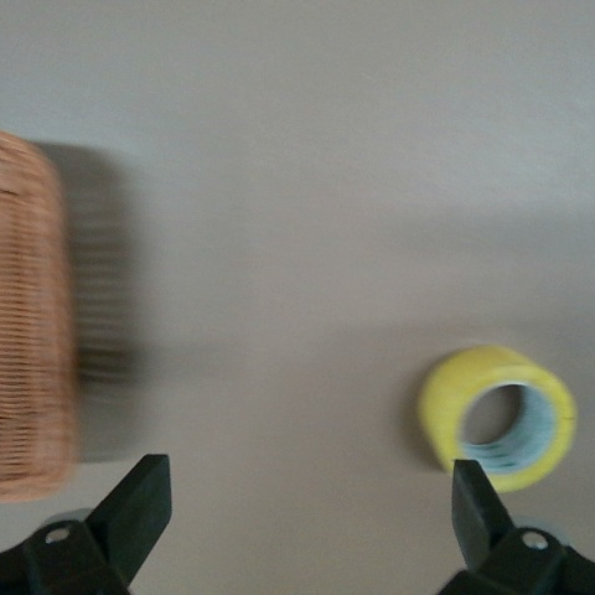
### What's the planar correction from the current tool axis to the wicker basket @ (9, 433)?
9.5 inches left, then 2.1 inches down.

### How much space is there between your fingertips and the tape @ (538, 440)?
Roughly 11.3 inches.

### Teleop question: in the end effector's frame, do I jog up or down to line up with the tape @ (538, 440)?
Down.

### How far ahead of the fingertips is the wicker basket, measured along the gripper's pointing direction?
Roughly 7.5 inches.

